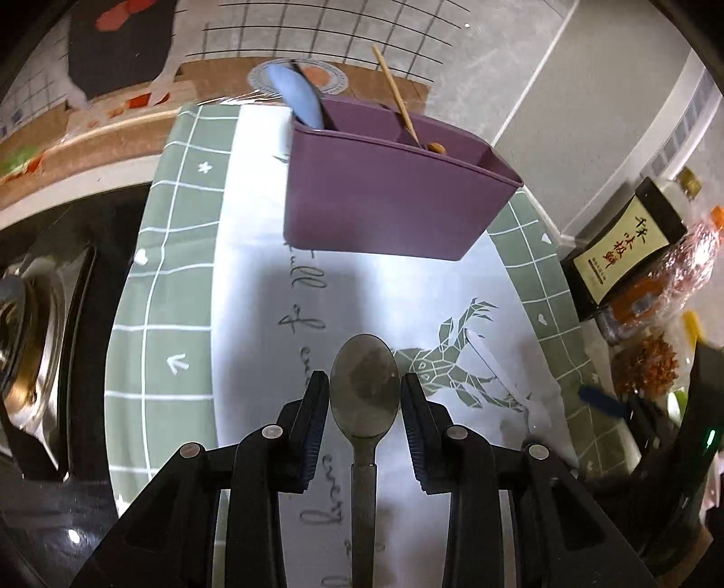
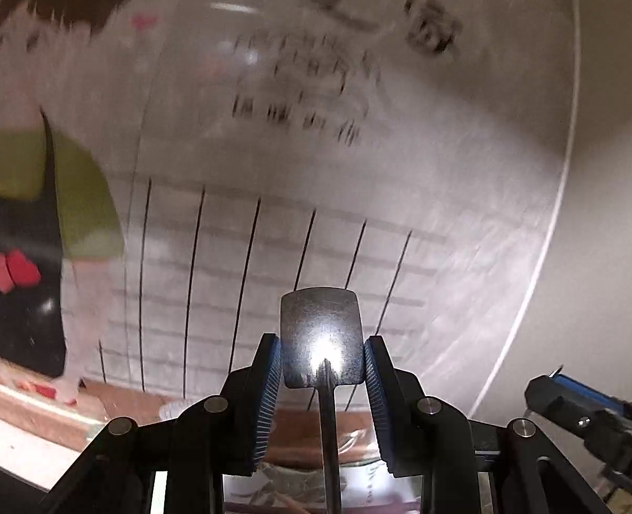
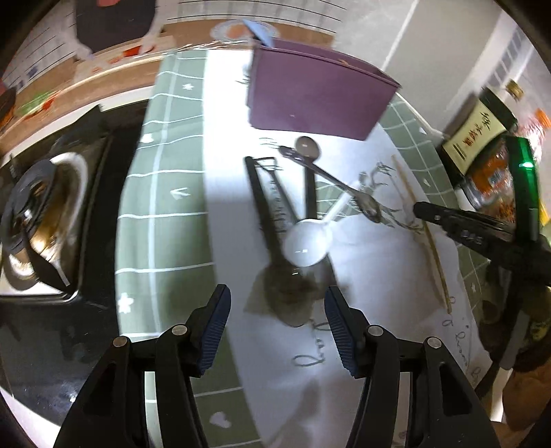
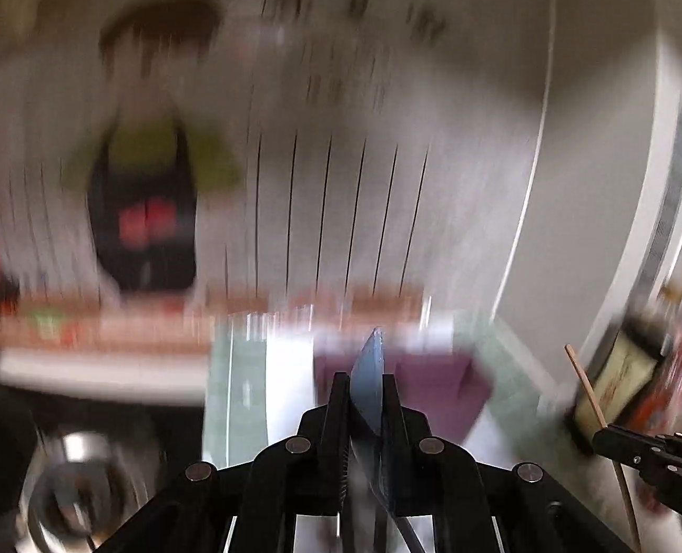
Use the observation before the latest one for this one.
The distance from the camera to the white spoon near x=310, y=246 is 7 inches.
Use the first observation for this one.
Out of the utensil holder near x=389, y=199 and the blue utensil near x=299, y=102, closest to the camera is the blue utensil.
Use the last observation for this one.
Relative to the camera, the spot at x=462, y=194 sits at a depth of 16 inches.
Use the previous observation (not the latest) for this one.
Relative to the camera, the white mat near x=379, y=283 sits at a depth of 7 inches.
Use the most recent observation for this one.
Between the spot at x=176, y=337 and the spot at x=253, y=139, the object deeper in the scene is the spot at x=176, y=337.
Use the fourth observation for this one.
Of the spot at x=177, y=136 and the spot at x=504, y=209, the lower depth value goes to the spot at x=177, y=136.
